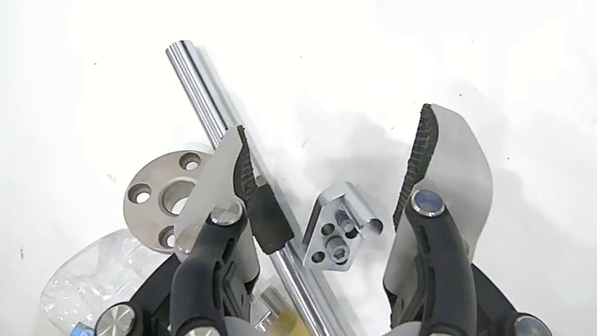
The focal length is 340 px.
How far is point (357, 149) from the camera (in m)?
0.161
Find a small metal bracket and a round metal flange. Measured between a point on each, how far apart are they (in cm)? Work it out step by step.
Small metal bracket: at (330, 240), depth ≈ 15.3 cm
Round metal flange: at (157, 196), depth ≈ 17.4 cm
Gap across the image ≈ 8.9 cm
Depth gap = 17.4 - 15.3 = 2.1 cm
Total distance = √(gap across the image² + depth gap²) = √(8.9² + 2.1²) = 9.1 cm
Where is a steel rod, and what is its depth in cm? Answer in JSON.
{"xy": [206, 101], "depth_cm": 17.9}
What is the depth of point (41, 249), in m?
0.284
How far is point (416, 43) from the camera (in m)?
0.145
